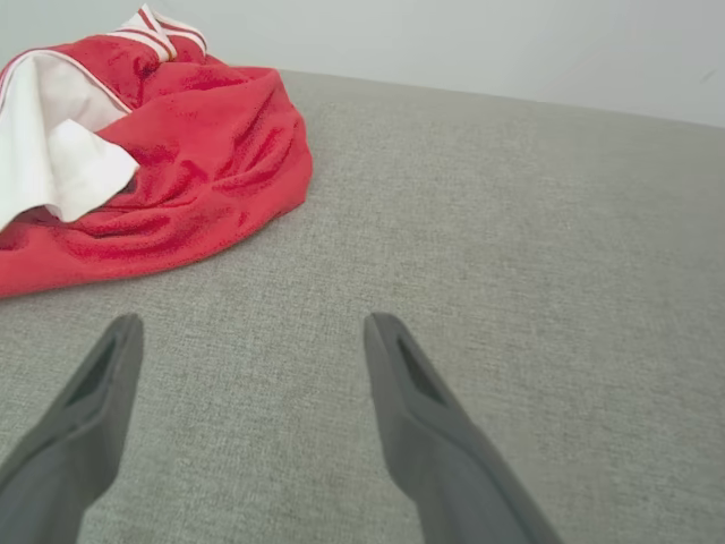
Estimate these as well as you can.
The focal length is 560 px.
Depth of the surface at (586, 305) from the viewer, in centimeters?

Roughly 24.7 cm.

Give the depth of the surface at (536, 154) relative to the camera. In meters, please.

The camera is 0.355 m from the surface at (536, 154).

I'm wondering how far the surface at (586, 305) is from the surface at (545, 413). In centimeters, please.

Roughly 6.2 cm in a straight line.

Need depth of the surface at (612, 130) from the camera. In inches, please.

The depth is 16.1 in.

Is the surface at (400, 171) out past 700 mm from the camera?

no

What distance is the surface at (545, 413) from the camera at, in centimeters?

I'd say 20.3 cm.

